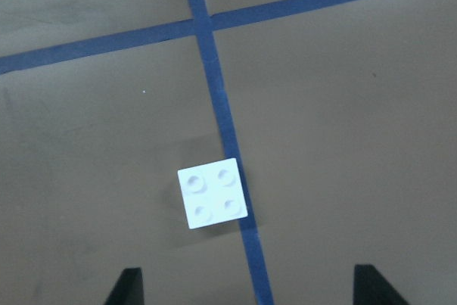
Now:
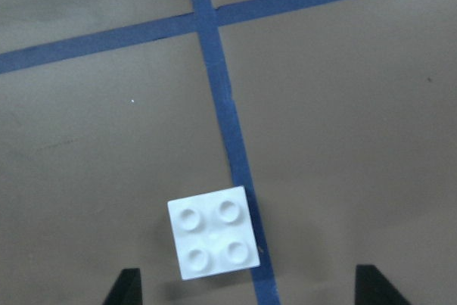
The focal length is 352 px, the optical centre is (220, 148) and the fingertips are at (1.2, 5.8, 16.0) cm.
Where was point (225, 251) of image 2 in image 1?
[222, 206]
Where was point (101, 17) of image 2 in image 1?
[115, 21]
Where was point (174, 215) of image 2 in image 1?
[183, 181]
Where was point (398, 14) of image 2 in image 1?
[352, 23]
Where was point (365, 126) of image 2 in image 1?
[326, 111]
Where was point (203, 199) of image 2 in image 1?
[205, 168]
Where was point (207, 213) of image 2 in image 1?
[208, 179]
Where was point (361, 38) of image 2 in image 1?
[324, 42]
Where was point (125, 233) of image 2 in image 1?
[138, 197]
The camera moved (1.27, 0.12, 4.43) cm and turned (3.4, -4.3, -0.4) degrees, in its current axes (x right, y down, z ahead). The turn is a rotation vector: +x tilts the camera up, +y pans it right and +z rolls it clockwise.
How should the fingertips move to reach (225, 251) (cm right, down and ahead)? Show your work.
Same point in image 1: (222, 206)
Lens distortion: small
Without the rotation = (222, 206) rotated by (-3.4, 4.3, 0.4) degrees = (248, 228)
Parallax in x = 248 - 225 = 23 px
Pixels from centre = 248 - 220 = 28 px
Depth = (focal length * move right - pixels from centre * move ahead) / parallax = (352 * 1.27 - 28 * 4.43) / 23 = (447.04 - 124.04) / 23 = 323 / 23 = 14.0 cm
Right of the camera = (x - centre x) * depth / focal length = (225 - 220) * 14.0 / 352 = 0.2 cm
Down from the camera = (y - centre y) * depth / focal length = (251 - 148) * 14.0 / 352 = 4.1 cm
Offset = (right, down, depth) - fingertips = (0.2, 4.1, 14.0) - (1.2, 5.8, 16.0) = (-1.0, -1.7, -2.0) cm
If I closed now, would that point be between the fingertips? no
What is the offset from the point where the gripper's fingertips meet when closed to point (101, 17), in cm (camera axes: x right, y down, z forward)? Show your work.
Same point in image 1: (115, 21)
Lens distortion: small
Without the rotation = (115, 21) rotated by (-3.4, 4.3, 0.4) degrees = (146, 46)
Parallax in x = 146 - 101 = 45 px
Pixels from centre = 146 - 220 = -74 px
Depth = (focal length * move right - pixels from centre * move ahead) / parallax = (352 * 1.27 - (-74) * 4.43) / 45 = (447.04 - (-327.82)) / 45 = 774.86 / 45 = 17.2 cm
Right of the camera = (x - centre x) * depth / focal length = (101 - 220) * 17.2 / 352 = -5.8 cm
Down from the camera = (y - centre y) * depth / focal length = (17 - 148) * 17.2 / 352 = -6.4 cm
Offset = (right, down, depth) - fingertips = (-5.8, -6.4, 17.2) - (1.2, 5.8, 16.0) = (-7.0, -12.2, 1.2) cm
If I closed now, would that point be between the fingertips? no
